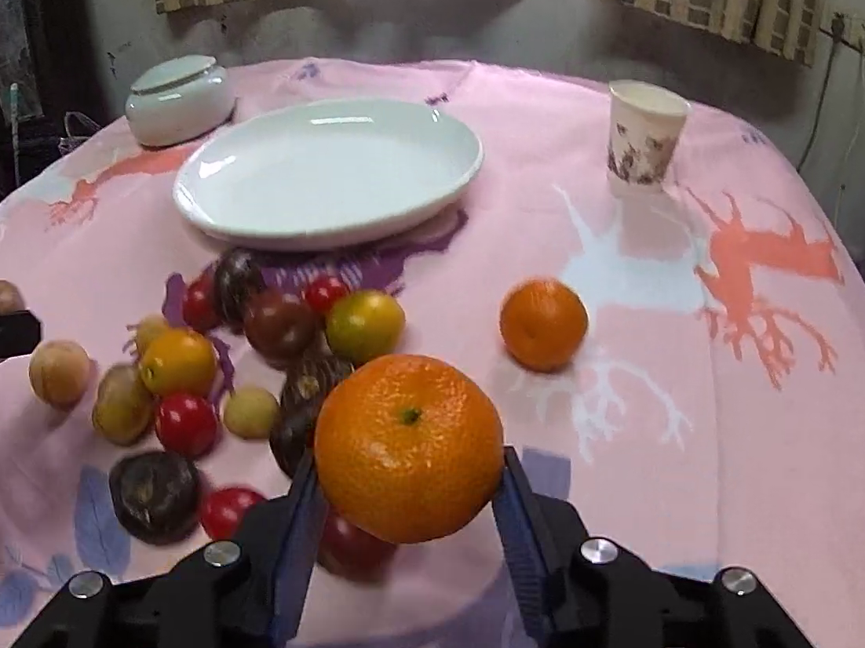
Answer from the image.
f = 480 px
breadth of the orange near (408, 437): 4.2 cm
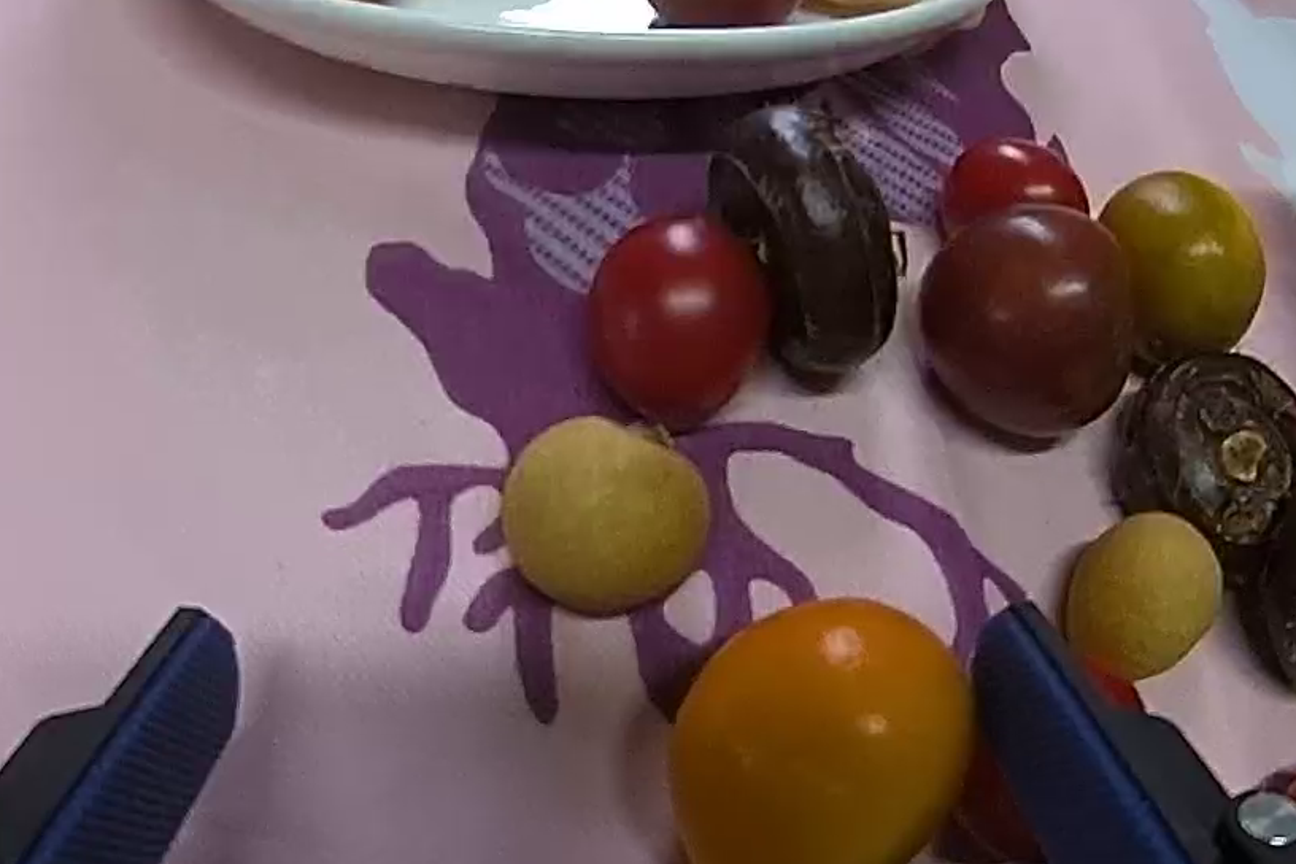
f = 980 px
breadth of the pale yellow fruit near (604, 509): 2.9 cm
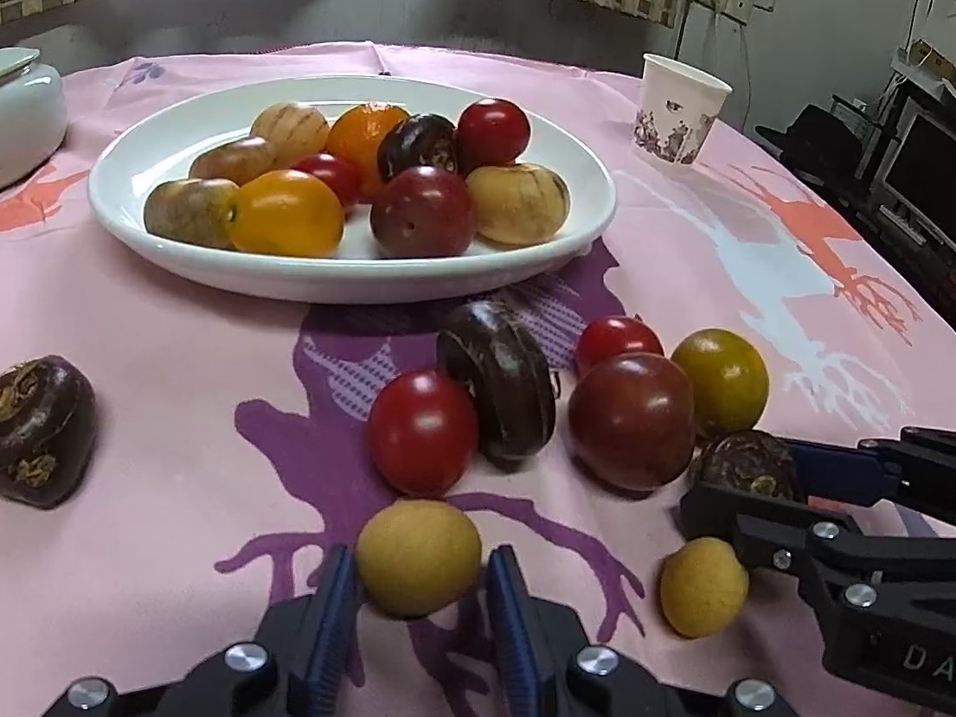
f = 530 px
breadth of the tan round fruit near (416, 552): 2.8 cm
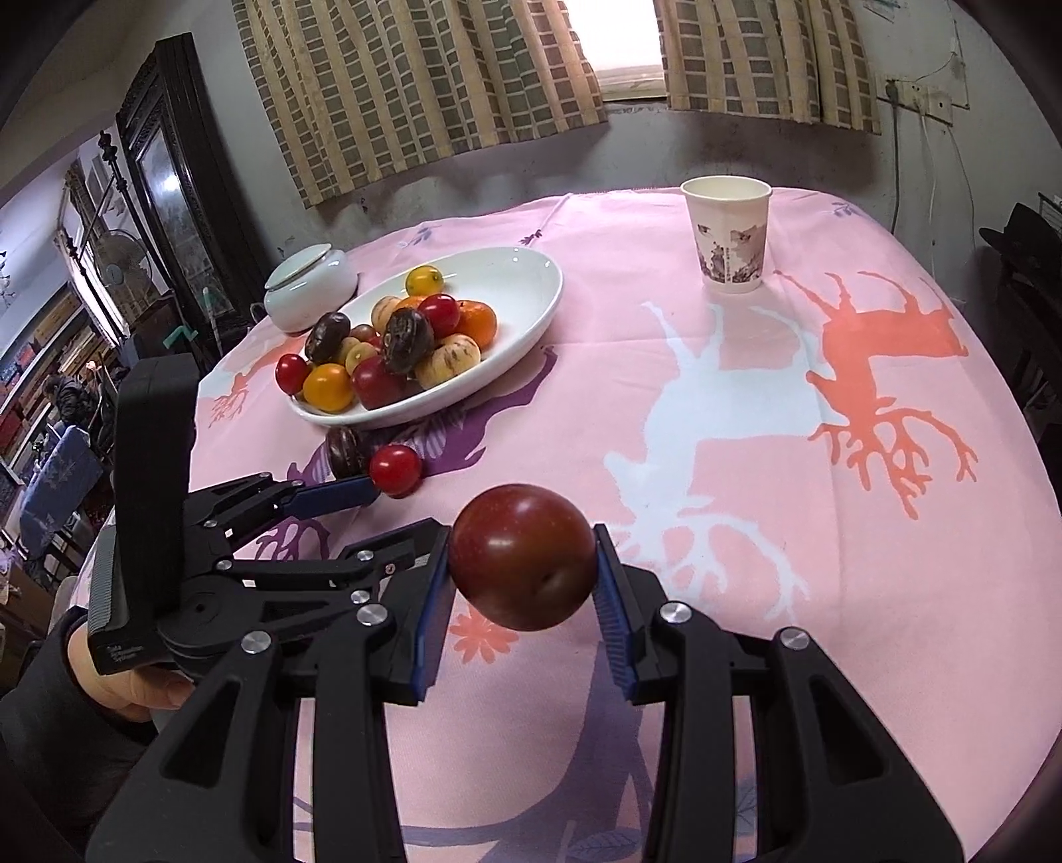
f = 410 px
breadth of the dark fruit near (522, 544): 3.8 cm
